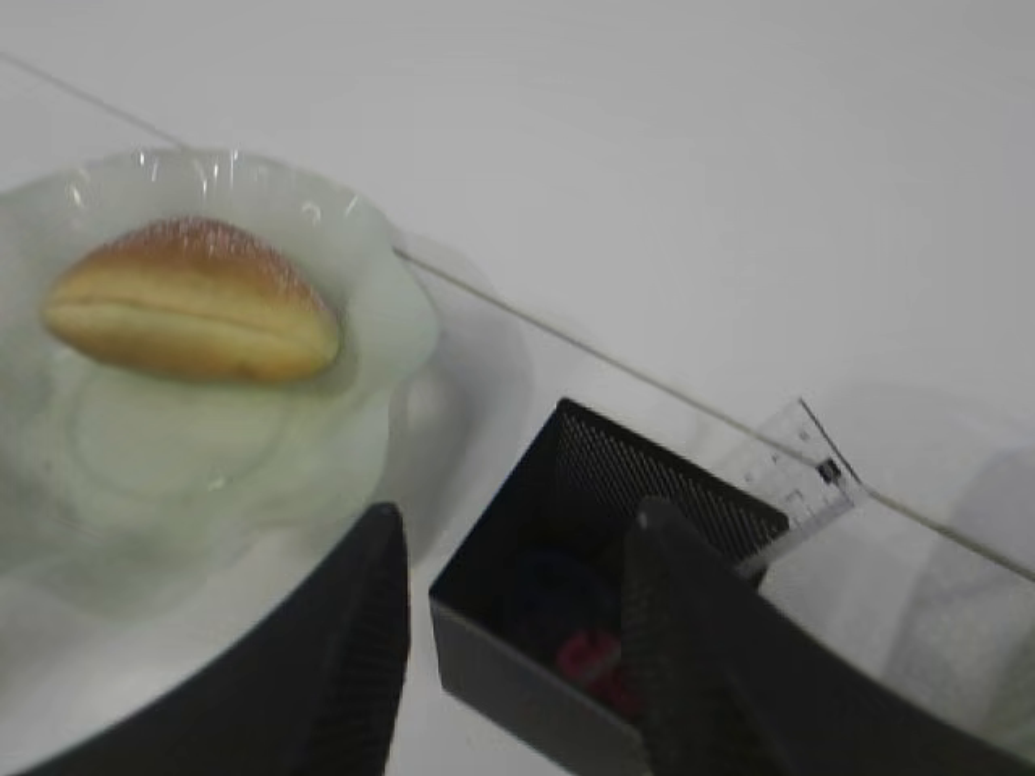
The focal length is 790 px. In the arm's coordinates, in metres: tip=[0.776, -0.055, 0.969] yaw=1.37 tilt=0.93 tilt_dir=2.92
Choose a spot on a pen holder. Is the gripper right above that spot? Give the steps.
Pen holder: pixel (534, 681)
Going straight down, the gripper lands at: (496, 630)
Offset right in the picture: about 0.010 m
Offset up in the picture: about -0.010 m
Picture right, in the arm's axes = (cos(yaw), sin(yaw)) = (cos(1.37), sin(1.37)) = (0.199, 0.980)
Picture up, in the arm's axes = (-sin(yaw), cos(yaw)) = (-0.980, 0.199)
Move = offset right * picture right + offset up * picture up = 0.010 * (0.199, 0.980) + (-0.010) * (-0.980, 0.199) = (0.012, 0.008) m
New position = tip + move = (0.776, -0.055) + (0.012, 0.008) = (0.788, -0.047) m
Distance to move = sqrt(0.012^2 + 0.008^2) = 0.014 m
Lined up (within 0.02 m)? 0.014 < 0.02, so yes
